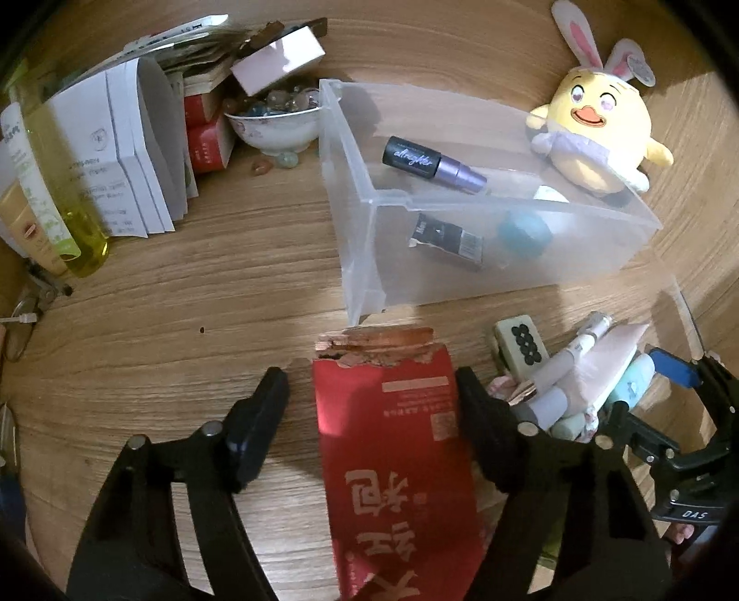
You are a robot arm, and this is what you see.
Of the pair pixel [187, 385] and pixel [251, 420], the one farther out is pixel [187, 385].
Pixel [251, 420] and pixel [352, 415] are 3 cm apart.
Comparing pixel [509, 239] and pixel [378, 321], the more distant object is pixel [378, 321].
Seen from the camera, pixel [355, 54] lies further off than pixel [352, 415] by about 13 cm.
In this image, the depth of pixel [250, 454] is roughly 7 cm.
